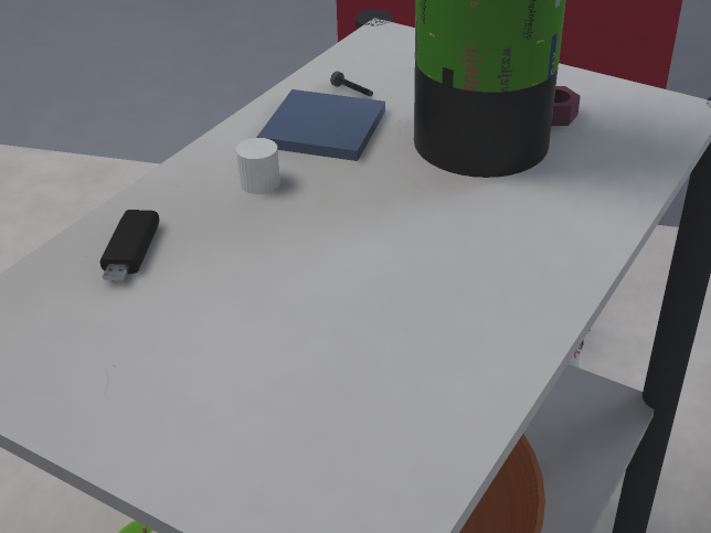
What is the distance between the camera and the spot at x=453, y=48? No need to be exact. 0.38m
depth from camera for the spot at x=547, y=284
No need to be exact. 0.35m
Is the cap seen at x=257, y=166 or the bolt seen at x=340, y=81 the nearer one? the cap
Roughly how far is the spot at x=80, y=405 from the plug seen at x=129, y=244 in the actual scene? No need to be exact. 0.08m
